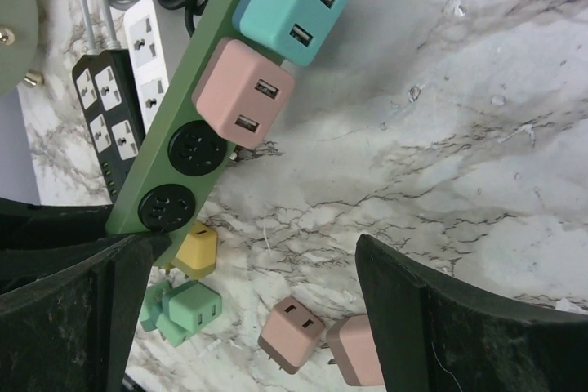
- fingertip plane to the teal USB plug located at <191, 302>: 6.0 cm
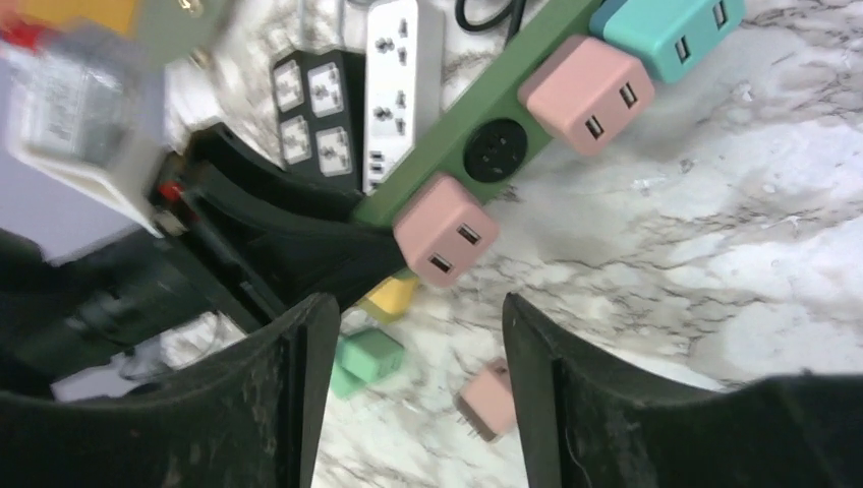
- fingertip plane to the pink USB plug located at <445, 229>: 4.6 cm
